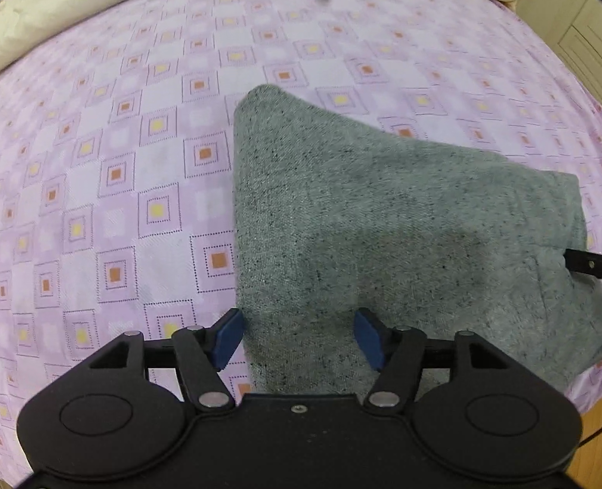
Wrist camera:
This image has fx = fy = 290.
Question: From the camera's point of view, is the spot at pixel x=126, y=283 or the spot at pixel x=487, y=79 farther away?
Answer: spot at pixel x=487, y=79

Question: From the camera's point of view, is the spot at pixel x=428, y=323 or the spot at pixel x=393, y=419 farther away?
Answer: spot at pixel x=428, y=323

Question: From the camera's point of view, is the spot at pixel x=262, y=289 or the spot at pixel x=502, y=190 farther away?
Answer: spot at pixel x=502, y=190

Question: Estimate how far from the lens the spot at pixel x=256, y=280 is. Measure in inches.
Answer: 5.6

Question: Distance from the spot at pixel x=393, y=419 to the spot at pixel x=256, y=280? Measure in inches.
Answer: 4.0

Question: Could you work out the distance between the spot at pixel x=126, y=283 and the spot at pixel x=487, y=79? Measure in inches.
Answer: 16.6

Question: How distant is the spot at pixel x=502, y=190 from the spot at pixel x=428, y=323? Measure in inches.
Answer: 4.6

